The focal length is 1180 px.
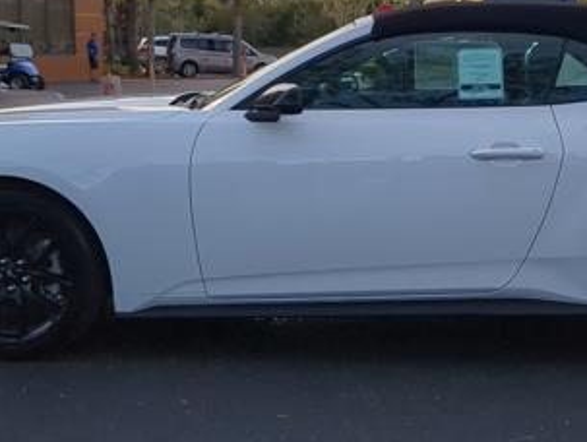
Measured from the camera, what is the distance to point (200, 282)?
4.89m

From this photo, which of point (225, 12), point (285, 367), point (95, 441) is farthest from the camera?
point (225, 12)

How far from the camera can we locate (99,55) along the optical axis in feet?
120

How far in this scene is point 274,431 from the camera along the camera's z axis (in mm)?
4242

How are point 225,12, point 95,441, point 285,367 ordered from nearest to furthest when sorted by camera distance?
point 95,441 < point 285,367 < point 225,12

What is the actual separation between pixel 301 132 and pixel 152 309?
96cm

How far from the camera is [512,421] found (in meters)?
4.28

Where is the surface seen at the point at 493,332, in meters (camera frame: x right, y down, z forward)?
(0.93, 0.52, 5.46)

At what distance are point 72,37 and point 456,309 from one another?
33.0 m

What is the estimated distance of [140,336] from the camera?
548 centimetres

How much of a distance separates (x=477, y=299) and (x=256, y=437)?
114 cm

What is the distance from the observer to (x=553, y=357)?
16.6 ft

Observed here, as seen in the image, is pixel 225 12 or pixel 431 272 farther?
pixel 225 12

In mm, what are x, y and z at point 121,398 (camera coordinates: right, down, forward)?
(-659, 680, 4651)

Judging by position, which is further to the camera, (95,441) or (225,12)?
(225,12)

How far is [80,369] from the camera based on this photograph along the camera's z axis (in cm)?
501

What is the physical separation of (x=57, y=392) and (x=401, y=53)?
1936mm

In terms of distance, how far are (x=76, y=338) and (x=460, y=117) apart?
184 cm

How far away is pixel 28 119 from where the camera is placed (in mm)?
5137

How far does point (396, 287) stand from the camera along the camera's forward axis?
4.81 m

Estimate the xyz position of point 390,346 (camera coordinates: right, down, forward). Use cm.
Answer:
(44, 56, 529)

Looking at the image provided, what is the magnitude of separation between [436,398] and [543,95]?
1315 millimetres
